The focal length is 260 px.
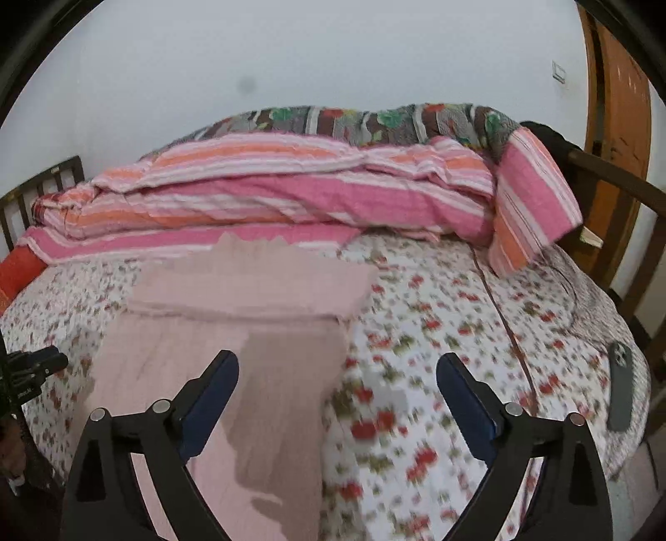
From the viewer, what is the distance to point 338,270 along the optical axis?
1.355ft

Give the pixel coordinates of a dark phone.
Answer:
(620, 387)

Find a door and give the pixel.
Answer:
[616, 104]

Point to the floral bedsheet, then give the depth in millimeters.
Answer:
[437, 333], 299 millimeters

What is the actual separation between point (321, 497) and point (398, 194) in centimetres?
48.9

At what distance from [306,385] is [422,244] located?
401 mm

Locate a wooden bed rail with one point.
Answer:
[616,183]

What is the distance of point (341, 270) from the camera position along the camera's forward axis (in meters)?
0.413

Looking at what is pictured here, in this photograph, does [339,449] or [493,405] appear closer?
[493,405]

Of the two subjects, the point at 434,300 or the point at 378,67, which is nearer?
the point at 434,300

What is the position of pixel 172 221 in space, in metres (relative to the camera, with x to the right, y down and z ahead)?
(-0.395, -0.147, 0.507)

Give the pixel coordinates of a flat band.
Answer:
(249, 287)

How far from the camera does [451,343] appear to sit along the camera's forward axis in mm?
283

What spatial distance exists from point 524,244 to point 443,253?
0.175 metres

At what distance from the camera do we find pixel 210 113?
60.3cm

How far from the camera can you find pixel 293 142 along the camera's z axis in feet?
1.652

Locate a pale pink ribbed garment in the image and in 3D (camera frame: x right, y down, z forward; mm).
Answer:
(233,333), at (-125, 59, 285)

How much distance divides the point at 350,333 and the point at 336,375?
64 millimetres

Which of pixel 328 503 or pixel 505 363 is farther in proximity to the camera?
pixel 505 363

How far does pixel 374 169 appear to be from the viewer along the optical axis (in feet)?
1.601

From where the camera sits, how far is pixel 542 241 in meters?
0.327

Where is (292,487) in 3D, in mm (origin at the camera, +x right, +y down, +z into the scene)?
(-37, 170, 161)

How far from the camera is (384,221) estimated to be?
49.6cm
